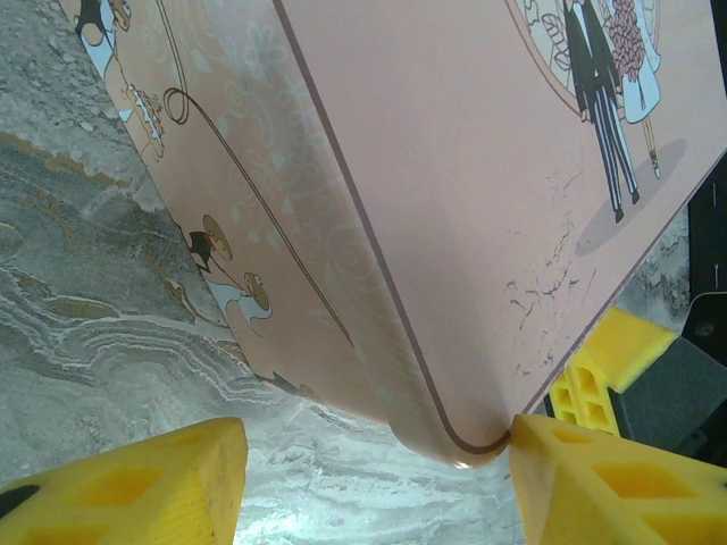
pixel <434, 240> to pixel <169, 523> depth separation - 2.1 centimetres
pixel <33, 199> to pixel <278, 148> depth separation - 3.5 centimetres
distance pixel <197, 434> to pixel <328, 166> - 5.4 centimetres
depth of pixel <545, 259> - 10.5 centimetres
